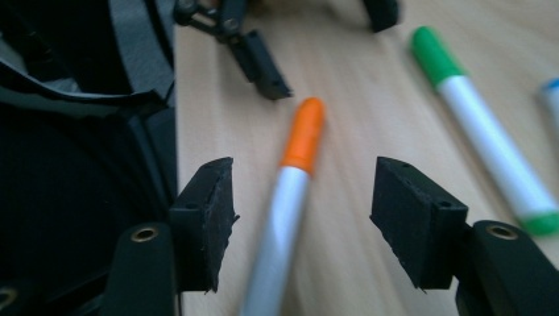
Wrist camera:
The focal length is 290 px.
Looking through the camera, the spot at pixel (473,190) is about 14.1 cm away.
Along the camera's viewing axis, the spot at pixel (549,108) is 16.2 cm out.
The estimated depth of the orange marker at pixel (303,134) from the camera is 14.3 cm.
Of the green marker at pixel (475,119) and the spot at pixel (87,23), the lower depth value goes to the green marker at pixel (475,119).
distance from the green marker at pixel (475,119) to the orange marker at pixel (303,134) is roughly 8.8 cm
The distance of the spot at pixel (310,48) from the spot at pixel (150,177) is about 14.6 cm.
As far as I can tell, the spot at pixel (369,253) is 12.9 cm from the camera.
The spot at pixel (87,23) and the spot at pixel (369,253) are 35.3 cm apart.
